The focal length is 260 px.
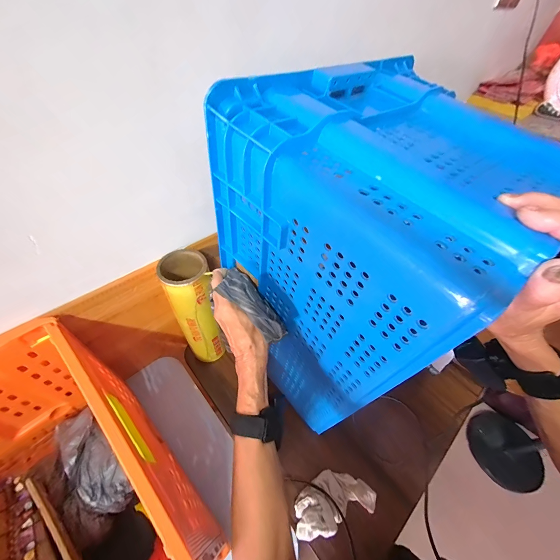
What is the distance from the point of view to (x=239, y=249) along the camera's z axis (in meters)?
0.395

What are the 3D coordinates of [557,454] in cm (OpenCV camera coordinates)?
(29.6, 18.7, 27.8)

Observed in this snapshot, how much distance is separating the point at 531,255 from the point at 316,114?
0.225 meters

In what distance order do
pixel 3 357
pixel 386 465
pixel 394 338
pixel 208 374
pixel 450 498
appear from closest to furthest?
1. pixel 394 338
2. pixel 3 357
3. pixel 386 465
4. pixel 208 374
5. pixel 450 498

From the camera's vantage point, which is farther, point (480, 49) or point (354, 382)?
point (480, 49)

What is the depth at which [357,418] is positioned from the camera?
589 millimetres

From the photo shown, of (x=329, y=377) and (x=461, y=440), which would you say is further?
(x=461, y=440)

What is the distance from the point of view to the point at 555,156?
0.290 m

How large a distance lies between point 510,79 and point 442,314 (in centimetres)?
153.7

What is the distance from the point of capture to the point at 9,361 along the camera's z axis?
37.4 centimetres

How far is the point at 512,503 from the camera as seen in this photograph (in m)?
1.023

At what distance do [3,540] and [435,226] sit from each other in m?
0.626

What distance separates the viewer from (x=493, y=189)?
0.263 meters

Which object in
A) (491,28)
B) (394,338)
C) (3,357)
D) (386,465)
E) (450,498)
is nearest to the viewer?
(394,338)

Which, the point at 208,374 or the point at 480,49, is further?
the point at 480,49

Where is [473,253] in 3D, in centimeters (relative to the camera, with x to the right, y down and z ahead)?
(14.1, -2.0, 19.0)

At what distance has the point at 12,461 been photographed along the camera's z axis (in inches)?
19.10

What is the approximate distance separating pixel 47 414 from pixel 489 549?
5.038 feet

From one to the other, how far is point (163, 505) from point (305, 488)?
337 millimetres

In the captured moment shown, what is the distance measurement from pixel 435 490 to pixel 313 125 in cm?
148.8

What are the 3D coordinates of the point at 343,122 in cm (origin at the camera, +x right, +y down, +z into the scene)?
(6.4, -16.0, 26.4)

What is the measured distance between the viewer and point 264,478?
11.20 inches

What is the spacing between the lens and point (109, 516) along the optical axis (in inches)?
16.68
